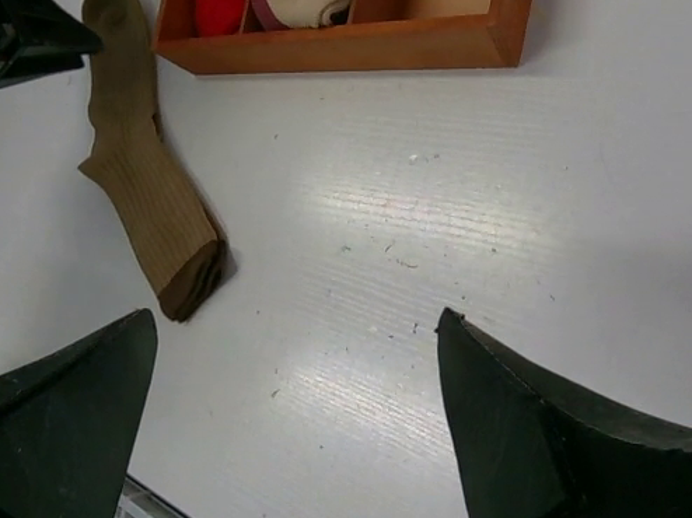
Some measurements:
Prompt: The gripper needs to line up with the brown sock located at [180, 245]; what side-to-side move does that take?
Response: Left 9.8cm.

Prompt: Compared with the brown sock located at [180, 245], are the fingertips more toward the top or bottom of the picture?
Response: Bottom.

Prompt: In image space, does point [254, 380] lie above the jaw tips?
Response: No.

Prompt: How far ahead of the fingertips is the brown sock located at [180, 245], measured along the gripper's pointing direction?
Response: 19.3cm.

